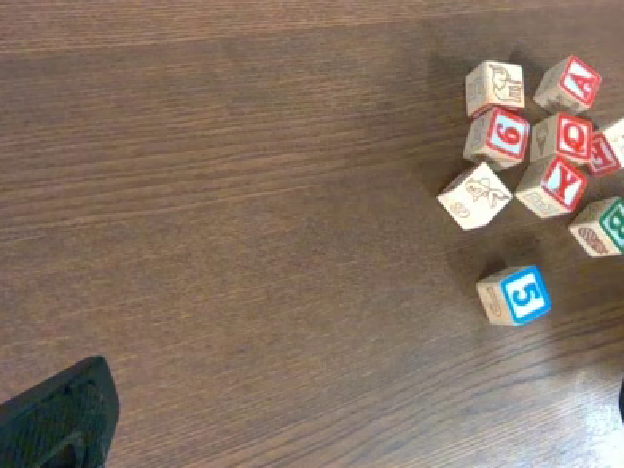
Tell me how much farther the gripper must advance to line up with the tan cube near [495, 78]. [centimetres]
27.9 cm
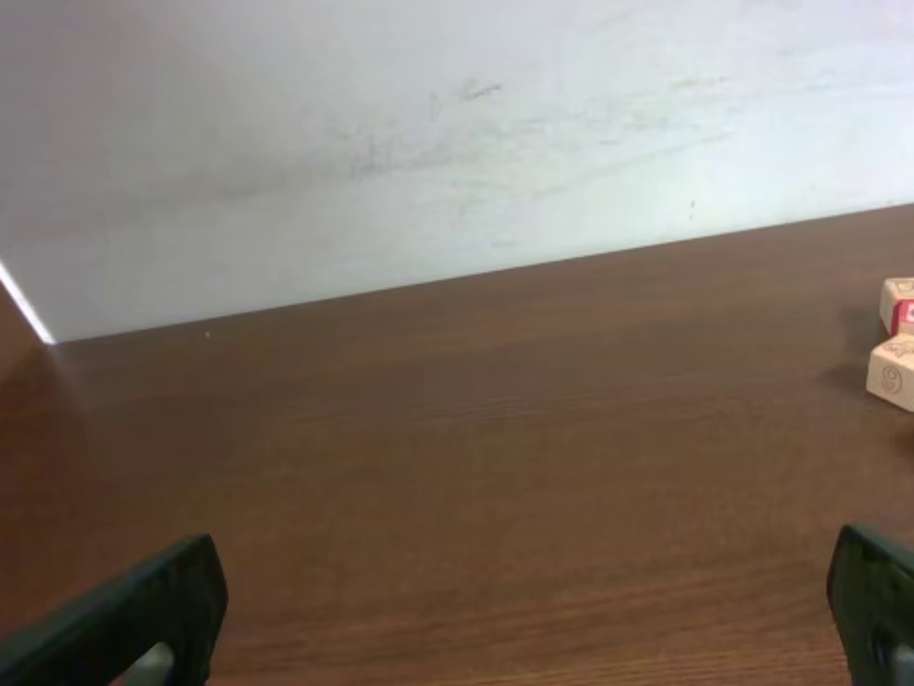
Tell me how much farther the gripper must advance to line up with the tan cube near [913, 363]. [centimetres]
23.8 cm
